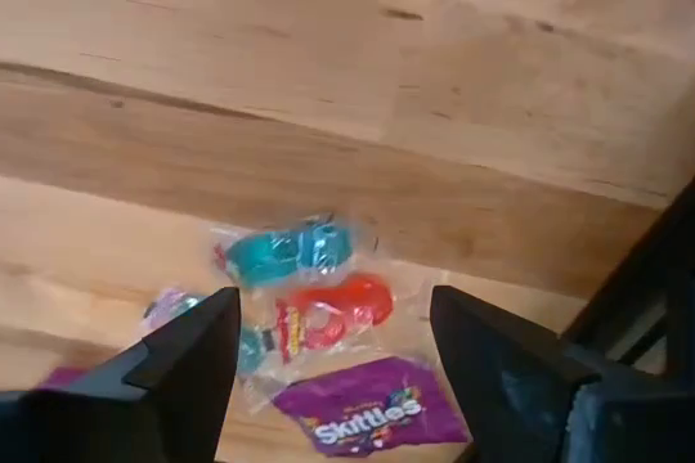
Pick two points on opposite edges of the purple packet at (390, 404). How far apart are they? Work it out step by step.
Physical span ≈ 7.8 cm
Edges: (293, 419), (444, 396)
Apparent span = √((444 − 293)² + (419 − 396)²) = 153 px
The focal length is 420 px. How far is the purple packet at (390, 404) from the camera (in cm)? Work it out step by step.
Distance = focal length × physical span / apparent span = 420 × 7.8 / 153 = 21.4 cm
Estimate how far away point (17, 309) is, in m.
0.186
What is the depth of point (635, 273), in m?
0.146
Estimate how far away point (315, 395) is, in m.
0.205
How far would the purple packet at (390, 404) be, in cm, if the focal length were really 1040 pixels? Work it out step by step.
Distance = focal length × physical span / apparent span = 1040 × 7.8 / 153 = 53.0 cm
